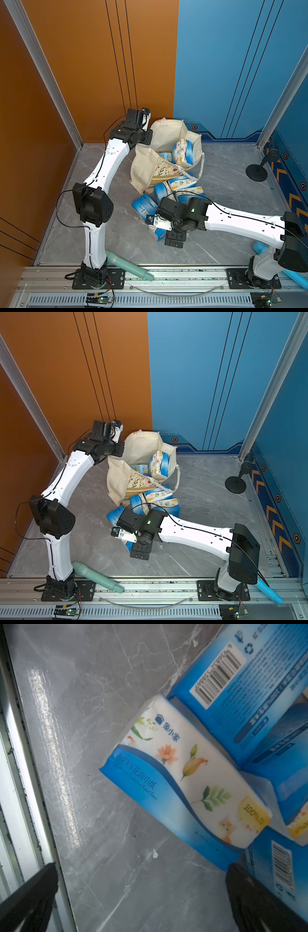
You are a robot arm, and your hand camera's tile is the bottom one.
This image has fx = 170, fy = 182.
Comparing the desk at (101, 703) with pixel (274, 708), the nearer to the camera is pixel (274, 708).
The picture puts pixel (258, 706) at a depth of 146 mm.
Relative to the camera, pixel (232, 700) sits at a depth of 140 mm.
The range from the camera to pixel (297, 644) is 145 mm.
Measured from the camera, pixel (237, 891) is 90 mm away.
